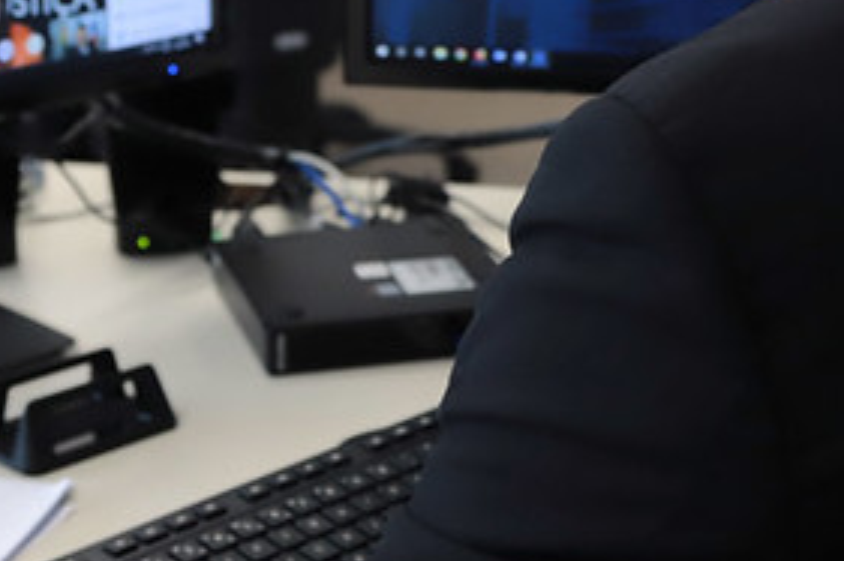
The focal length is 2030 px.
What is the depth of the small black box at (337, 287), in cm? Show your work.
Edge pixels: (218, 285), (498, 262)
Physical span: about 21.8 cm
Span in the image = sqrt((498 - 218)^2 + (285 - 262)^2) = 281 px
Depth = focal length * physical span / span in the image = 2030 * 21.8 / 281 = 157.5 cm
